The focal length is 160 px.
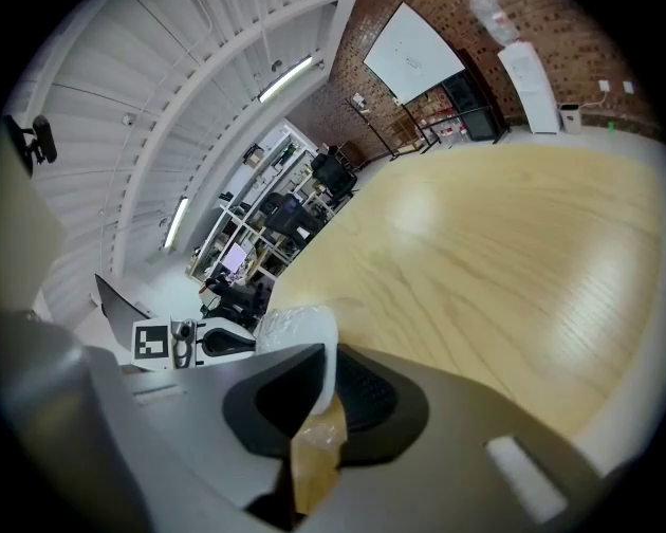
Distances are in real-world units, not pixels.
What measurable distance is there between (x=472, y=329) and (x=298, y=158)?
340.8 centimetres

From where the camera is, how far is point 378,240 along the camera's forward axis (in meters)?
0.257

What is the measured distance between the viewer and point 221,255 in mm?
3036

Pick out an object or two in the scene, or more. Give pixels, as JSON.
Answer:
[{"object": "brownish strip", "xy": [314, 452]}]

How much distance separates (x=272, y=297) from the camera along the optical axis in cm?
51.6

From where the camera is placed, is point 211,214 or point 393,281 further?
point 211,214

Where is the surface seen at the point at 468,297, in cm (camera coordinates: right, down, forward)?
(11.0, 2.6, 10.6)

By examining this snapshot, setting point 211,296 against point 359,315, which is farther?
point 211,296

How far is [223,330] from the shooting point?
218 millimetres

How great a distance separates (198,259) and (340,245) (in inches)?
158.87

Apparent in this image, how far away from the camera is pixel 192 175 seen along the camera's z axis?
2368mm

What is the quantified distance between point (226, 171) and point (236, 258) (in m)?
1.978

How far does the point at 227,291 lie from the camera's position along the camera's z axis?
2004 mm

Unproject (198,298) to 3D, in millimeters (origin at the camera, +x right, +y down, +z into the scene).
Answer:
(-3067, 745, 2963)

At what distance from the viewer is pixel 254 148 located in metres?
2.424

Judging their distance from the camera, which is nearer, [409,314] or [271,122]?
[409,314]

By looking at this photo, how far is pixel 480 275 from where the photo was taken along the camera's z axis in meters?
0.107

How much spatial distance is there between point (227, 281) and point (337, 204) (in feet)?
8.316
